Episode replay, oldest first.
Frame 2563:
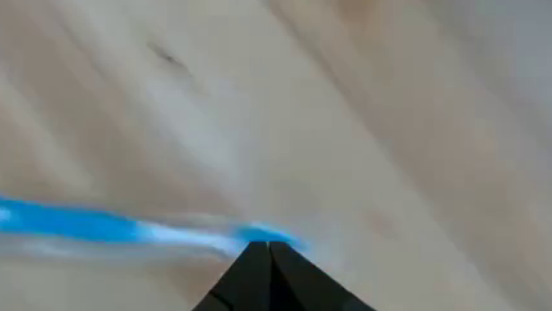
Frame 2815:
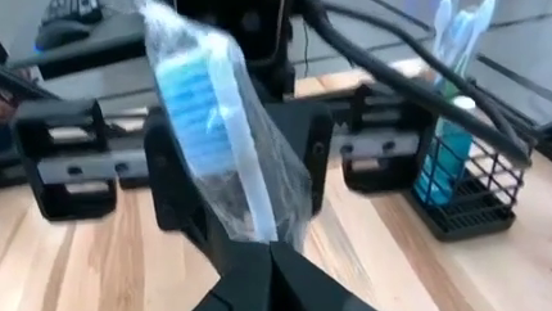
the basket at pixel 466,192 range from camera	47.3 centimetres
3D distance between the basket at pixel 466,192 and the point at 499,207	4.3 centimetres
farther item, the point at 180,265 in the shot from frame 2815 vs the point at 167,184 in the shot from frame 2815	the point at 180,265 in the shot from frame 2815
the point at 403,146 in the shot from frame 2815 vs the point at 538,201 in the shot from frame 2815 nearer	the point at 403,146 in the shot from frame 2815
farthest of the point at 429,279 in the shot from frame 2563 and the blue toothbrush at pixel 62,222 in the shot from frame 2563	the point at 429,279 in the shot from frame 2563
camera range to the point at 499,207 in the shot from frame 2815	43.4 centimetres
